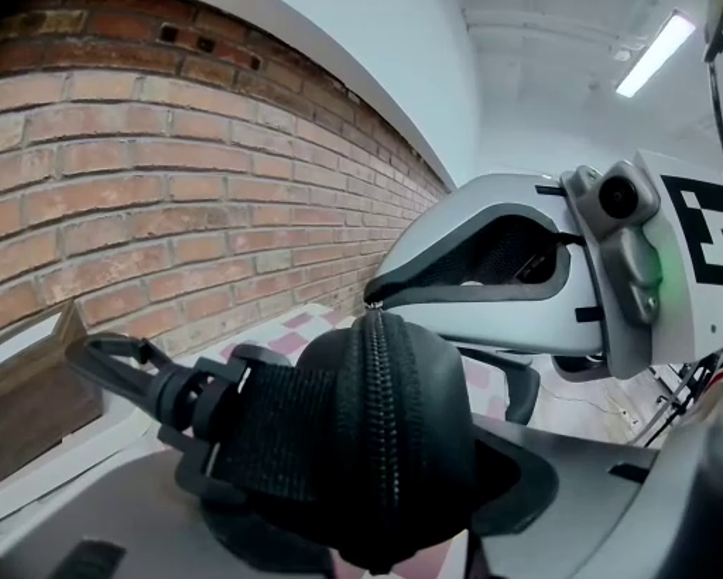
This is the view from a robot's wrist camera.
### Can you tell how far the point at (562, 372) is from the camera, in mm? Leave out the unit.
88

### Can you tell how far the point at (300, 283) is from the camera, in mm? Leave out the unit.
641

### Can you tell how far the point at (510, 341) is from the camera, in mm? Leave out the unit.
70

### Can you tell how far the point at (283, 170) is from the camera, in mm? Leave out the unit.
487

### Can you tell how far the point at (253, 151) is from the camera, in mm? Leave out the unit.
409

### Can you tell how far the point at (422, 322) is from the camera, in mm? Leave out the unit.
80

